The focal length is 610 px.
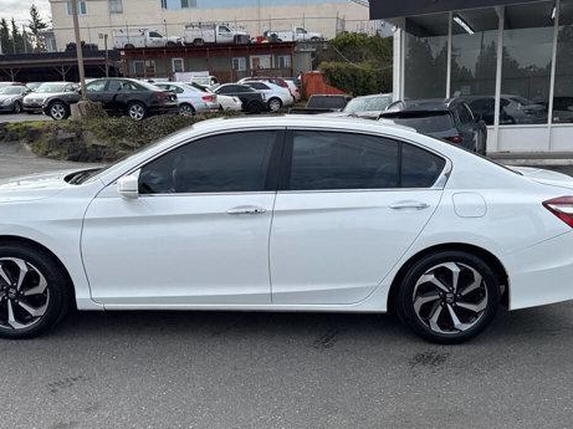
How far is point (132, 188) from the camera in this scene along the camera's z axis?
163 inches

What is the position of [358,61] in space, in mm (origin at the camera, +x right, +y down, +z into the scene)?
(5602, -11909, 48576)

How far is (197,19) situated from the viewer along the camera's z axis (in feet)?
221

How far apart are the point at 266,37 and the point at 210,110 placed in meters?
25.0

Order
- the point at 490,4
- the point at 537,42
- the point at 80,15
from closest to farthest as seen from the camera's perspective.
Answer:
1. the point at 490,4
2. the point at 537,42
3. the point at 80,15

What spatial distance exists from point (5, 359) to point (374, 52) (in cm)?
4806

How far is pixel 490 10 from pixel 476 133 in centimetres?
437

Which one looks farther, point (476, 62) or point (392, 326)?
point (476, 62)

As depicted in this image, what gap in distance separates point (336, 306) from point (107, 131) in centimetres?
1383

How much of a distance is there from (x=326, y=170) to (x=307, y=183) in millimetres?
159

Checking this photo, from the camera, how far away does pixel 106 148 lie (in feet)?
52.5

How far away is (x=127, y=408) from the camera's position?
3465 millimetres

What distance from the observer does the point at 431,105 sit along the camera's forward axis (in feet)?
33.0

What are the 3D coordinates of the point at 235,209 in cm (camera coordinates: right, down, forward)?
(-35, -3, 416)

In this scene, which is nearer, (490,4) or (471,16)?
(490,4)

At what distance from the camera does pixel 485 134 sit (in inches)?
479

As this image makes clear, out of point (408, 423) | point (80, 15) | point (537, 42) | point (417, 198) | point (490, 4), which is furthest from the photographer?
point (80, 15)

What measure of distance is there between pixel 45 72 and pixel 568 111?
144 ft

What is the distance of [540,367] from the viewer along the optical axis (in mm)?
3999

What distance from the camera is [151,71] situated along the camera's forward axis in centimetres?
4713

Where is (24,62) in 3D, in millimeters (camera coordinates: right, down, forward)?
(-19723, -11396, 45953)

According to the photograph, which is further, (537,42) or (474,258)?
(537,42)

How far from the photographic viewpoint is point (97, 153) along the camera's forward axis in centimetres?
1599
